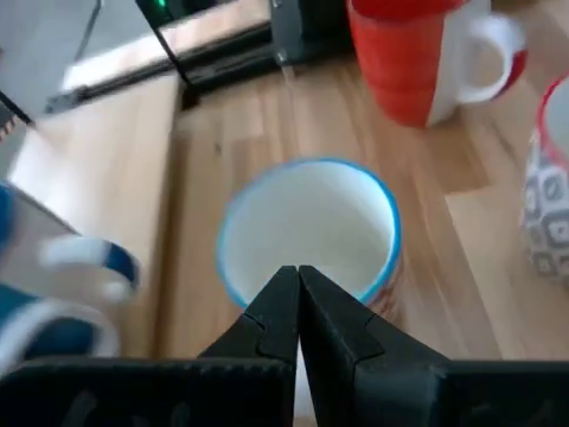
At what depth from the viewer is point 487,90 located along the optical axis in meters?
0.26

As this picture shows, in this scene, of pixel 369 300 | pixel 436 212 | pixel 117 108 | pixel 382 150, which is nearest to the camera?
pixel 369 300

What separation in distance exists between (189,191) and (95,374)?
1.108ft

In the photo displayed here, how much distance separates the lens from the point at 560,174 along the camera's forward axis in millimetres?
159

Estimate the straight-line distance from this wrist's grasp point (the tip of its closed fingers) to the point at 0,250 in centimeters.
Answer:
14.5

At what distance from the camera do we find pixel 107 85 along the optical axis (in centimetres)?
46.1

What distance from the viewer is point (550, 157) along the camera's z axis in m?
0.16

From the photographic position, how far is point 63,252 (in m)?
0.19

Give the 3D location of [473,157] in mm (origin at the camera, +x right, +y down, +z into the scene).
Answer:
(138, -41, 287)

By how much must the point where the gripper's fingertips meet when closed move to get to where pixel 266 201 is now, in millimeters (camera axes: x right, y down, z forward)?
(-14, -26, 88)

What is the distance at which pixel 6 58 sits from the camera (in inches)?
117.41

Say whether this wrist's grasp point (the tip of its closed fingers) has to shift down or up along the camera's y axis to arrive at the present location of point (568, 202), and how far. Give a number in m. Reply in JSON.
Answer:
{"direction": "up", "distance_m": 0.025}

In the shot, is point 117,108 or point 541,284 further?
point 117,108

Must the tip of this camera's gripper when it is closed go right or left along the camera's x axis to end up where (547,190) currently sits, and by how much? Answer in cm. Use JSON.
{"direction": "right", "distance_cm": 11.0}

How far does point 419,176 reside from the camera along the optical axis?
11.51 inches

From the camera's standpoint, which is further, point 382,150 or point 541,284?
point 382,150

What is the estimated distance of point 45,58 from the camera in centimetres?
269.4

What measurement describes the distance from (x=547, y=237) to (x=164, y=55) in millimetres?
437

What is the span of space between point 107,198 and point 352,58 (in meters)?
0.27

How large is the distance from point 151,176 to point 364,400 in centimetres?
29.8

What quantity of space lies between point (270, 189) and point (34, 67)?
10.655 feet

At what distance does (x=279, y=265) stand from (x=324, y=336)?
0.448 feet

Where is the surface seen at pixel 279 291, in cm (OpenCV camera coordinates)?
(-0.1, 1.7, 8.6)

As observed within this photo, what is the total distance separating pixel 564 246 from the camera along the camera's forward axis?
186mm

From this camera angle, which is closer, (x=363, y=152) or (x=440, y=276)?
(x=440, y=276)

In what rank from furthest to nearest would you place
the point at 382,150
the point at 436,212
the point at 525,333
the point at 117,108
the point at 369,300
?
the point at 117,108 > the point at 382,150 > the point at 436,212 > the point at 525,333 > the point at 369,300

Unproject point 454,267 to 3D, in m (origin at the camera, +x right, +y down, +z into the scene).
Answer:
(0.108, 0.034, 0.249)
